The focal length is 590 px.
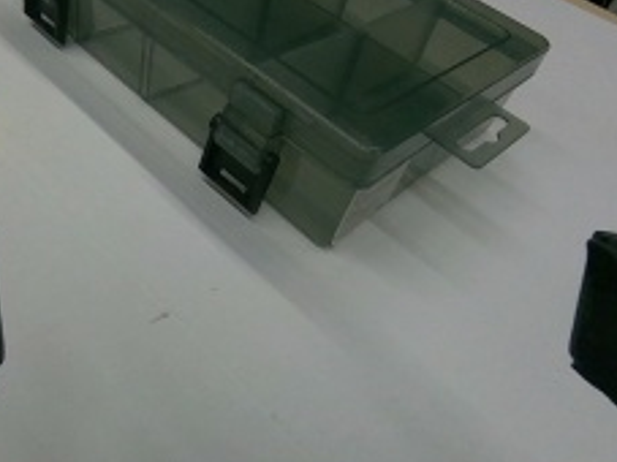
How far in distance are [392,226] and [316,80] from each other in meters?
0.060

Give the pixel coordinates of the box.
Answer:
[270,39]

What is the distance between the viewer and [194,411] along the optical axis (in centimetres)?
15.3

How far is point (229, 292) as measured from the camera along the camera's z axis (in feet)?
0.596

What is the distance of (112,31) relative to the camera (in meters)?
0.221

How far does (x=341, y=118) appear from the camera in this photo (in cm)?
17.8

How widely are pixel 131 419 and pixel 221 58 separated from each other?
4.45 inches

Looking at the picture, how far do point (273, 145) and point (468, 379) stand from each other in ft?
0.304

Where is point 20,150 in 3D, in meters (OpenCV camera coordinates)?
(-0.101, -0.028, 0.195)

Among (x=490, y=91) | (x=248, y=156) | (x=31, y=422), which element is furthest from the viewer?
(x=490, y=91)

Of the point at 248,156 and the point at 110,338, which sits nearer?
the point at 110,338

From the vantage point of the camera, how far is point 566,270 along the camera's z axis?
23.2 cm

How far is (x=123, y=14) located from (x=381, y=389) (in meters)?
0.157

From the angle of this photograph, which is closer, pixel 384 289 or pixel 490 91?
pixel 384 289

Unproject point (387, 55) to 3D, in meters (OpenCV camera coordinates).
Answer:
(0.029, -0.066, 0.224)

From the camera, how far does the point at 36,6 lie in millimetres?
236

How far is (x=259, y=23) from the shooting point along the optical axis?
0.837 feet

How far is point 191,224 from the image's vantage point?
0.195 meters
